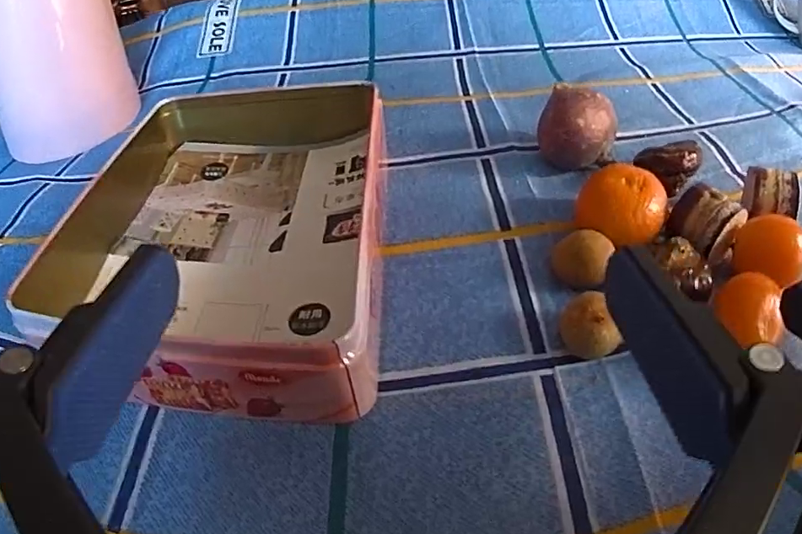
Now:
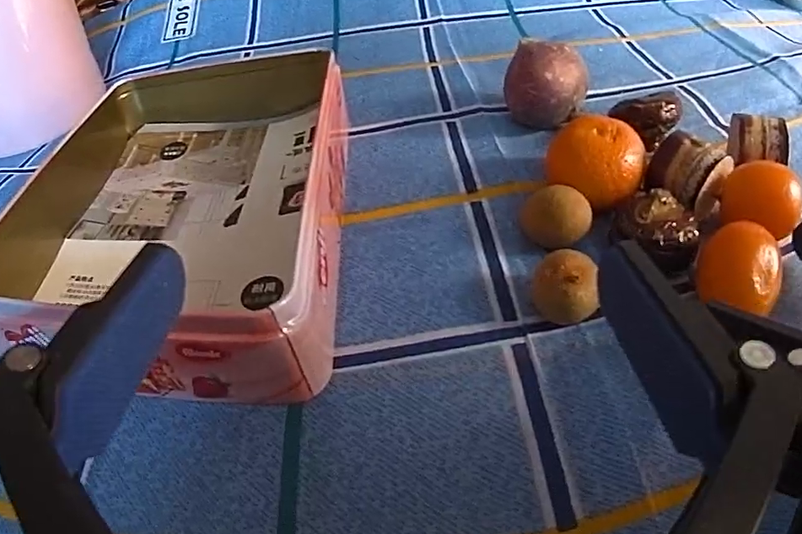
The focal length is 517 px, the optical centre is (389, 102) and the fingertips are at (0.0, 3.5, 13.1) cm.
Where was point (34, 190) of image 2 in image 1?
[84, 207]
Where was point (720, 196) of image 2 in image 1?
[733, 245]
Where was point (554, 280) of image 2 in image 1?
[581, 319]
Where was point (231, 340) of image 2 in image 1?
[293, 368]
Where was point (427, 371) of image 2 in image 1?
[463, 397]
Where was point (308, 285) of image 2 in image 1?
[365, 320]
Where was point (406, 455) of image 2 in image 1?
[445, 472]
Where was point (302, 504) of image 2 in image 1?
[349, 514]
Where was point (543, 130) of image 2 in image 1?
[572, 171]
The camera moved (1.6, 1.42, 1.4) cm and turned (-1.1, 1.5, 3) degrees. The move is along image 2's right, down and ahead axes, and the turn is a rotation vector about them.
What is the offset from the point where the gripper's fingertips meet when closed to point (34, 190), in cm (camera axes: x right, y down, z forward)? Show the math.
Same point in image 1: (84, 207)
Lens distortion: too large to triangulate
Estimated depth ≈ 20.6 cm
Right of the camera ≈ -17.4 cm
Down from the camera ≈ 4.3 cm
Offset = (right, down, depth) - fingertips = (-17.4, 4.3, 20.6) - (0.0, 3.5, 13.1) = (-17.4, 0.8, 7.5) cm
Would the fingertips close on that exact spot? no
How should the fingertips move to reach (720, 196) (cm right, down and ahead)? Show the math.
Same point in image 1: (733, 245)
Lens distortion: too large to triangulate
Estimated depth ≈ 18.2 cm
Right of the camera ≈ 13.9 cm
Down from the camera ≈ 4.0 cm
Offset = (right, down, depth) - fingertips = (13.9, 4.0, 18.2) - (0.0, 3.5, 13.1) = (13.9, 0.5, 5.1) cm
Would the fingertips close on that exact spot? no
